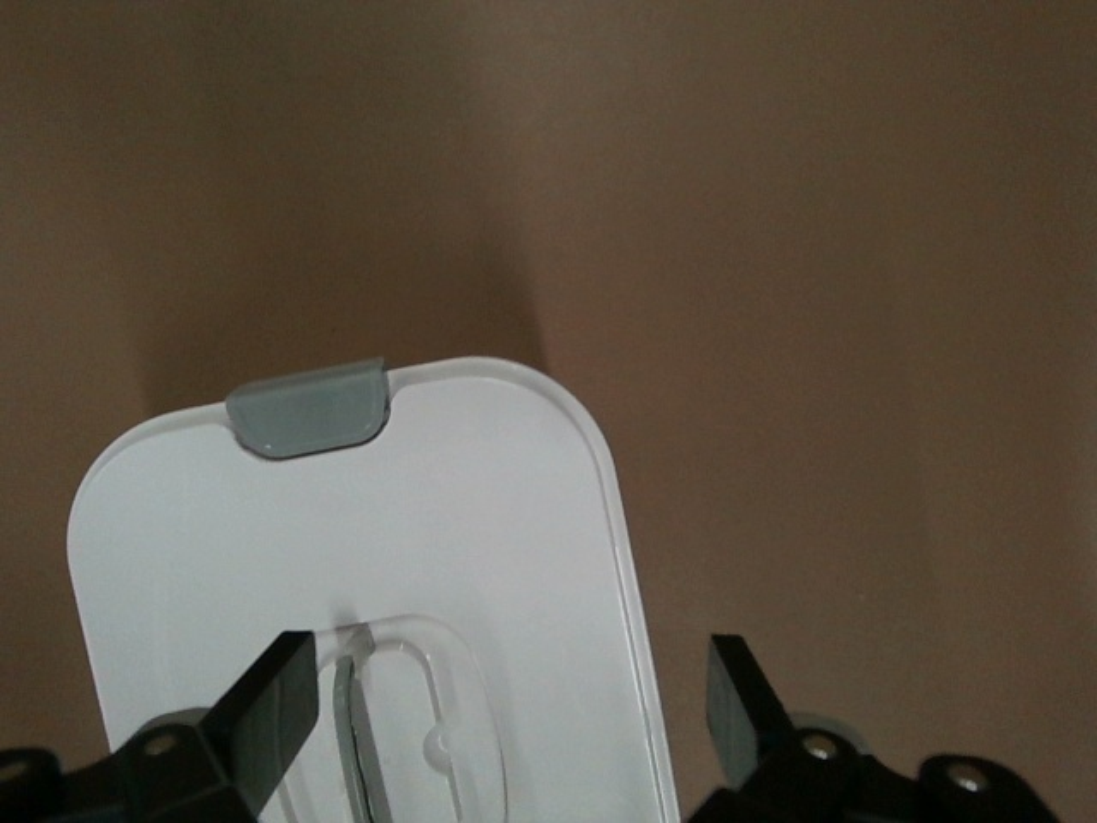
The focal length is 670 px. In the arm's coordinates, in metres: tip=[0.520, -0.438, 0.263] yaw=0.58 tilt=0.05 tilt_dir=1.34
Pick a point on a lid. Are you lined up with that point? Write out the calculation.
Lid: at (467, 535)
Spot straight below the gripper: (520, 552)
Error right in the image ≈ -0.023 m
Error up in the image ≈ 0.008 m
Image right, in the arm's axes = (cos(yaw), sin(yaw)) = (cos(0.58), sin(0.58)) = (0.836, 0.548)
Image up, in the arm's axes = (-sin(yaw), cos(yaw)) = (-0.548, 0.836)
Move = error right × image right + error up × image up = -0.023 × (0.836, 0.548) + 0.008 × (-0.548, 0.836) = (-0.024, -0.006) m
Target = tip + move = (0.520, -0.438) + (-0.024, -0.006) = (0.496, -0.444) m
Distance to move = √((-0.024)² + (-0.006)²) = 0.025 m
Lined up (within 0.02 m)? 0.025 ≥ 0.02, so no
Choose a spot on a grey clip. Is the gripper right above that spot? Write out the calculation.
Grey clip: at (326, 410)
Spot straight below the gripper: (520, 552)
Error right in the image ≈ -0.077 m
Error up in the image ≈ 0.061 m
Image right, in the arm's axes = (cos(yaw), sin(yaw)) = (cos(0.58), sin(0.58)) = (0.836, 0.548)
Image up, in the arm's axes = (-sin(yaw), cos(yaw)) = (-0.548, 0.836)
Move = error right × image right + error up × image up = -0.077 × (0.836, 0.548) + 0.061 × (-0.548, 0.836) = (-0.098, 0.009) m
Target = tip + move = (0.520, -0.438) + (-0.098, 0.009) = (0.422, -0.429) m
Distance to move = √((-0.098)² + 0.009²) = 0.098 m
Lined up (within 0.02 m)? 0.098 ≥ 0.02, so no
